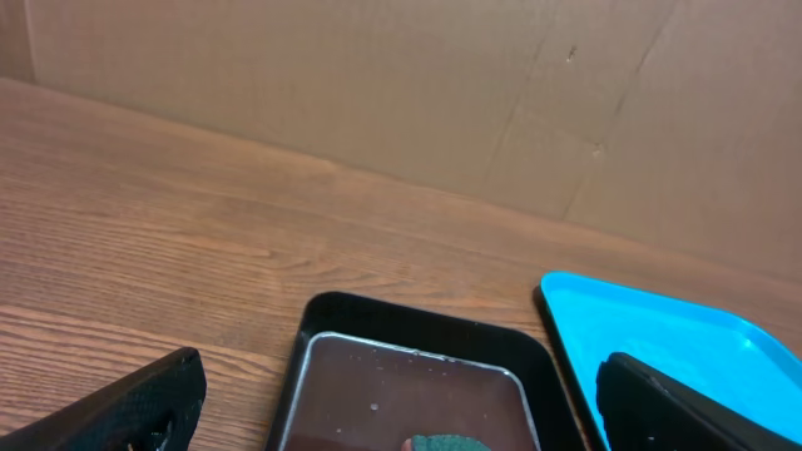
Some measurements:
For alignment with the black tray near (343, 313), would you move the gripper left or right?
That's left.

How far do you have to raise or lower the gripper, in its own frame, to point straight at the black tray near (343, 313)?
It's 12.4cm down.

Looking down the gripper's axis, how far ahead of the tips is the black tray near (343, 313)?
About 17.9cm, forward only.

